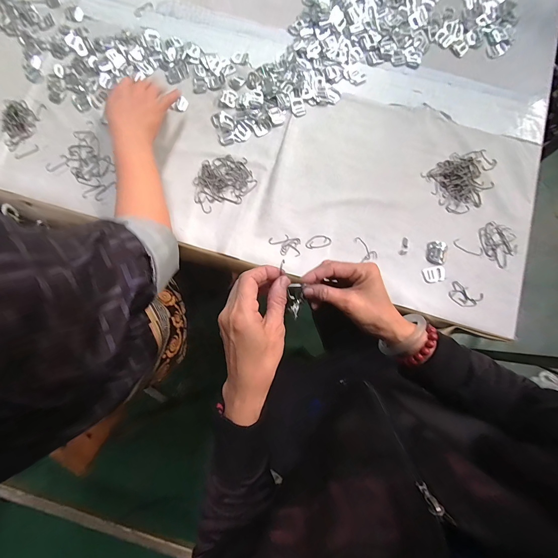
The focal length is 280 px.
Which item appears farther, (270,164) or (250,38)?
(250,38)

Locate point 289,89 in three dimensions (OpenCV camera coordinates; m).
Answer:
(0.019, -0.359, 0.528)

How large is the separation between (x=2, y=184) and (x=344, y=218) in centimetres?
61.7

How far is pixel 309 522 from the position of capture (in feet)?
0.694

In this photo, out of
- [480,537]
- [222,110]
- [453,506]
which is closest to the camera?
[480,537]

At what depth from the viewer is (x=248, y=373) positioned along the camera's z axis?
9.94 inches

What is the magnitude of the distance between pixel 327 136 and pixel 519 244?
0.379 metres

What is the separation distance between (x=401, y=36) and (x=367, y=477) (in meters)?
0.731

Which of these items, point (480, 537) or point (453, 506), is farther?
point (453, 506)

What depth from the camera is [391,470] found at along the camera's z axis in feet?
0.765

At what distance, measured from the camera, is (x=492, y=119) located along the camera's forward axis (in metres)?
0.530

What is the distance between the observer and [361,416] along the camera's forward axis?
11.40 inches

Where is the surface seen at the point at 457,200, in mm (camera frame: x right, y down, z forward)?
(313, -137, 491)

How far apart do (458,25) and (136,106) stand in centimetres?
62.4

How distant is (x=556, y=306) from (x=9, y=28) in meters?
2.033

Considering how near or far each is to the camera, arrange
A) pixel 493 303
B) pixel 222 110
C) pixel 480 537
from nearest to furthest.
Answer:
1. pixel 480 537
2. pixel 493 303
3. pixel 222 110

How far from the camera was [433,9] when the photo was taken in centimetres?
55.5

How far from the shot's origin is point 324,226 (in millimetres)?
484

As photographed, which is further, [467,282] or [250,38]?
[250,38]

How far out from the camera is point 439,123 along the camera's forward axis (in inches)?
20.45

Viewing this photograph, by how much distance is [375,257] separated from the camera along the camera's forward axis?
18.54 inches

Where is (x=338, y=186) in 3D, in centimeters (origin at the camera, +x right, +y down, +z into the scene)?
(10.6, -16.5, 49.7)

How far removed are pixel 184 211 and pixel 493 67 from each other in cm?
65.4
